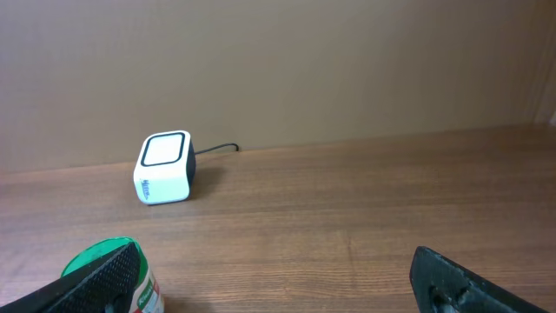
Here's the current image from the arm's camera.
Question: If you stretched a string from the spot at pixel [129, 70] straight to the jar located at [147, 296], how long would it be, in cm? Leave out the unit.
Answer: 48.0

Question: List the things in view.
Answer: white boxy device with a dark cable, green-topped container, wooden table, beige wall, black gripper fingers

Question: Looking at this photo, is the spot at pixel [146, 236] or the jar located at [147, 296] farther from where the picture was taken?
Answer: spot at pixel [146, 236]

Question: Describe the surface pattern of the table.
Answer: brown wood grain

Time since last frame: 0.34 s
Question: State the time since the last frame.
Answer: 0.34 s

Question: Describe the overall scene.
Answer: A brown wooden table stands against a plain beige wall. A small white box-shaped device with a black-outlined top and a dark cable sits toward the back left, and a round container with a green top is at the lower left. Dark gripper fingers show at the bottom corners, and much of the table is empty.

